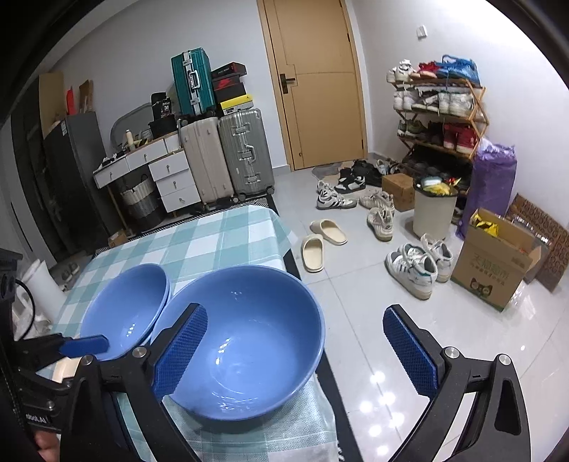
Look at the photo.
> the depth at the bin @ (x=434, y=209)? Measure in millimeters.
About 1033 mm.
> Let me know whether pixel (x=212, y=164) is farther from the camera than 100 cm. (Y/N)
Y.
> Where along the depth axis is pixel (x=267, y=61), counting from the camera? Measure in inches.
About 70.2 in.
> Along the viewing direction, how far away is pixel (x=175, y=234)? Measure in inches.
About 24.1 in.
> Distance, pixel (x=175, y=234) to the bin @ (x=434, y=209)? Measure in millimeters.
About 1244 mm.
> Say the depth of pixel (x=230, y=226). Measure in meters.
About 0.586 m.
